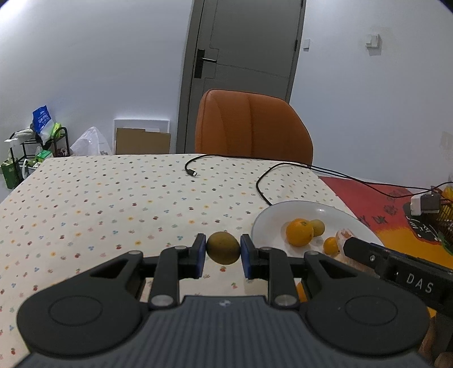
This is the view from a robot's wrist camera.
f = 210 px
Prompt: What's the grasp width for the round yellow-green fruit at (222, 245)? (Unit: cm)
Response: 2

